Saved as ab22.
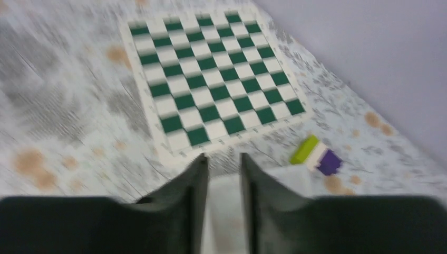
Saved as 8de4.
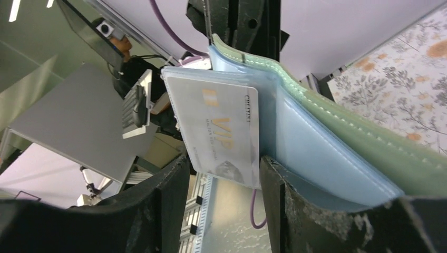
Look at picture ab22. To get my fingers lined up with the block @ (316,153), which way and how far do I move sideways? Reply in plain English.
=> Should be 6.7 inches to the right.
